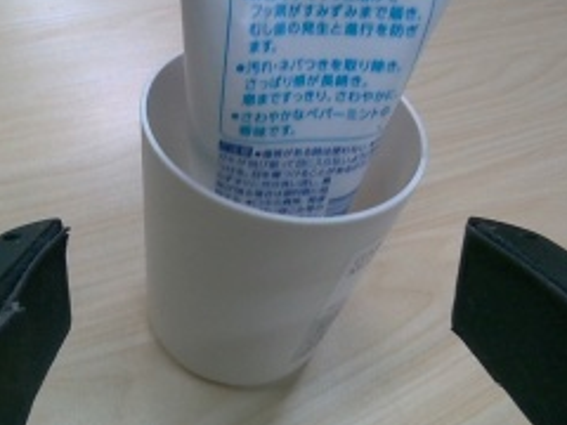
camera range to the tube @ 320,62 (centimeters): 10
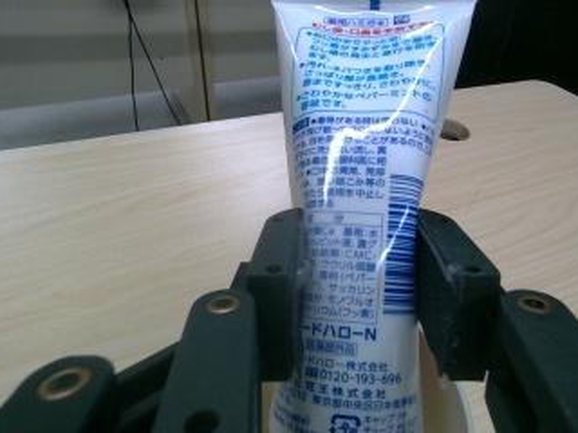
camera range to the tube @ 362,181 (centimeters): 8
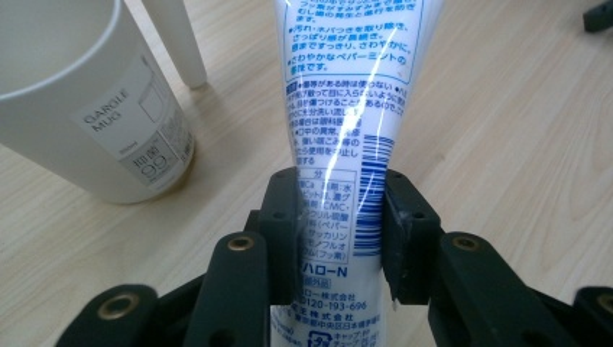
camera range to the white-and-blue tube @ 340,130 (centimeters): 9
